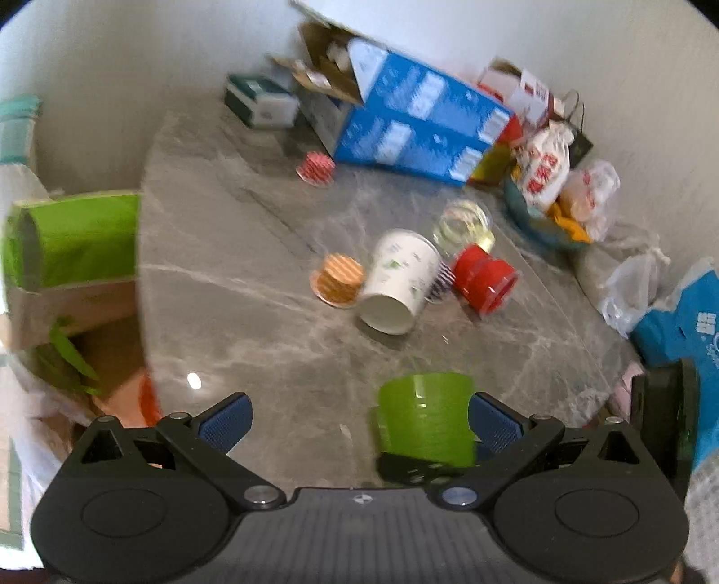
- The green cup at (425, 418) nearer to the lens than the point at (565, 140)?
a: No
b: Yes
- b
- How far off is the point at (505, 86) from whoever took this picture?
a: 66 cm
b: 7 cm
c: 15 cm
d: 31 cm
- a
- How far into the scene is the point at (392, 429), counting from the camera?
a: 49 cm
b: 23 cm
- b
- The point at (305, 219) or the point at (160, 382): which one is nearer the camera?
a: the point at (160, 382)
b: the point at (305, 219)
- a
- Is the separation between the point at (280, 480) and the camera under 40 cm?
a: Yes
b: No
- a
